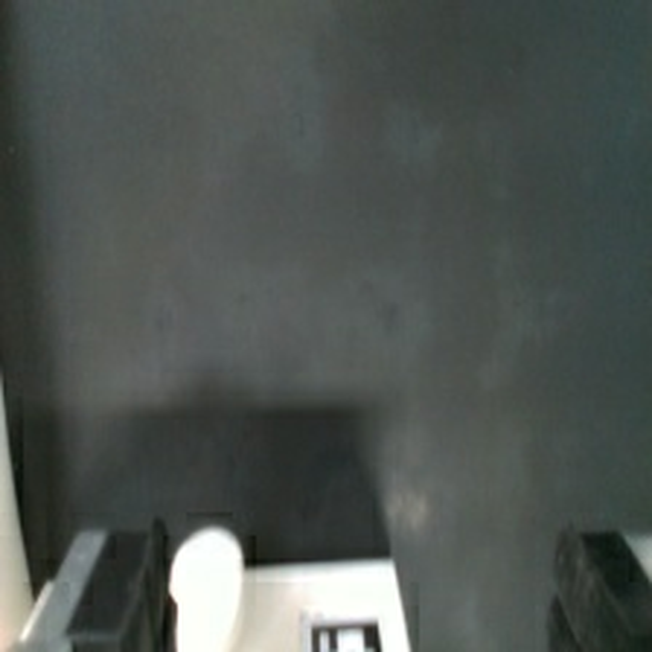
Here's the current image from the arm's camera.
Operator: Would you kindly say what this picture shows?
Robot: It shows a blurry close view of a mostly bare dark surface, with gripper fingers and a white object bearing a black-and-white marker at the bottom edge.
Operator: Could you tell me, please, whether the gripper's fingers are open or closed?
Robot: Open, spread apart
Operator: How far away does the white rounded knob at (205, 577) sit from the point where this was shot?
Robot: 12.6 cm
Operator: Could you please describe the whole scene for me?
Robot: A plain, dark grey surface fills most of the view, with a darker shadow towards the lower left. Along the bottom edge there is a white object with a rounded white piece beside it and part of a black-and-white square pattern on it. Dark gripper fingers are partly visible at the lower left and lower right corners.
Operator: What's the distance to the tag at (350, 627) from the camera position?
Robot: 13.9 cm
